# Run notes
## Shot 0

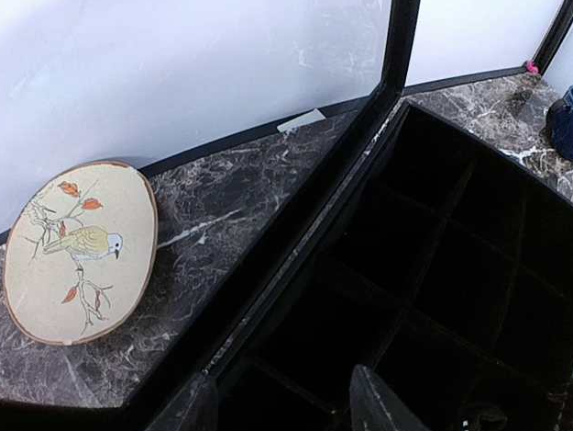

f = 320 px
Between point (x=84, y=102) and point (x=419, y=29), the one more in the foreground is point (x=84, y=102).
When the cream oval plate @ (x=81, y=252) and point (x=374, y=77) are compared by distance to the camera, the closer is the cream oval plate @ (x=81, y=252).
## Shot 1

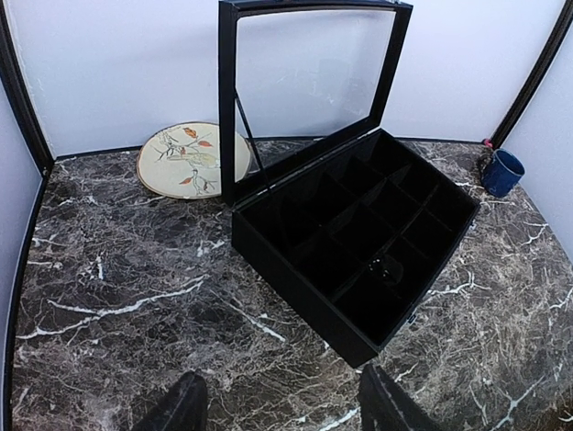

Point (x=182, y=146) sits 0.546 meters from the camera.
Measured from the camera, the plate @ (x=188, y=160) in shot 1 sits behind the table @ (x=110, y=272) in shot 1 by 0.140 meters.
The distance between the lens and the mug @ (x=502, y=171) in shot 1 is 0.590 meters.
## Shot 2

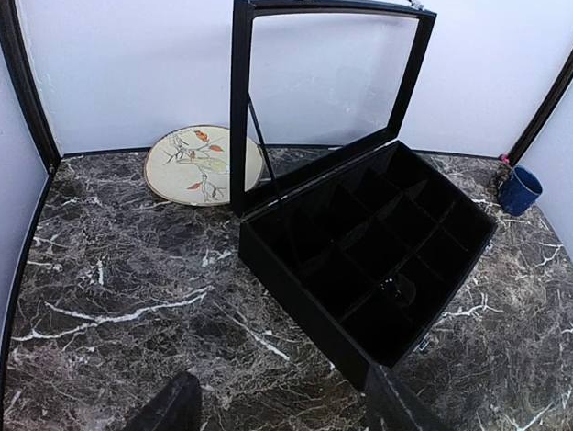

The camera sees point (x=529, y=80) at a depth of 0.581 meters.
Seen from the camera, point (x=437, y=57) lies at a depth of 0.512 meters.
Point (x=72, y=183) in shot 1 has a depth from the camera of 0.466 meters.
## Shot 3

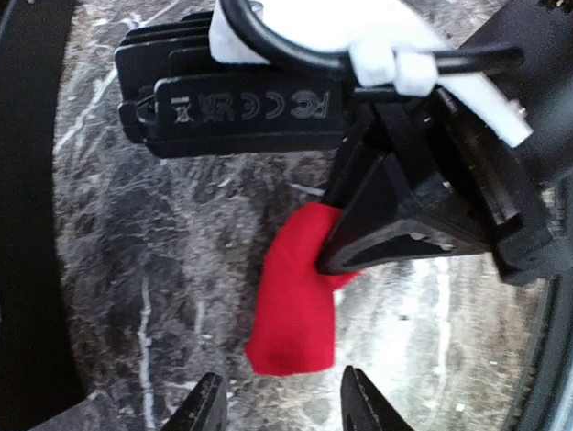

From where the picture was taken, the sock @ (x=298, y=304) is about 0.132 meters away.
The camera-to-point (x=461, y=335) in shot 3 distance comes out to 0.155 meters.
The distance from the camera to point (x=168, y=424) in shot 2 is 0.059 meters.
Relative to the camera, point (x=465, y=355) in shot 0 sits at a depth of 0.203 meters.
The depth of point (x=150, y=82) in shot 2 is 0.461 meters.
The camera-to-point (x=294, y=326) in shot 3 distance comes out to 0.130 meters.
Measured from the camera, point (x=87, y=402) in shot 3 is 0.146 meters away.
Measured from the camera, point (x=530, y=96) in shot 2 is 0.625 meters away.
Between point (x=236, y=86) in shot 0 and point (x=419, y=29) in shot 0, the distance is 0.246 meters.
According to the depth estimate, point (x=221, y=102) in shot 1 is 0.294 meters from the camera.
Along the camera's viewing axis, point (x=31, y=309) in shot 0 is 0.230 meters out.
